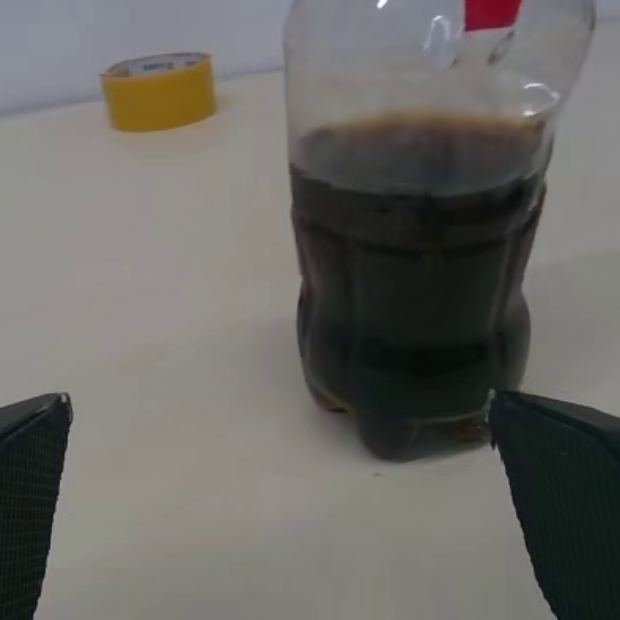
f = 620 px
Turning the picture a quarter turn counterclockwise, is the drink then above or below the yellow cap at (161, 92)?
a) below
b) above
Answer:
b
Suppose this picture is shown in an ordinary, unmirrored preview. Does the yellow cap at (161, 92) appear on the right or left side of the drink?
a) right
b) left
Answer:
b
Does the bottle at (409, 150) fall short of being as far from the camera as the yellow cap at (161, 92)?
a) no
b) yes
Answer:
b
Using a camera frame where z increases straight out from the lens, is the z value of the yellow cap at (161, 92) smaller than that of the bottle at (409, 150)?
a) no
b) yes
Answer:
a
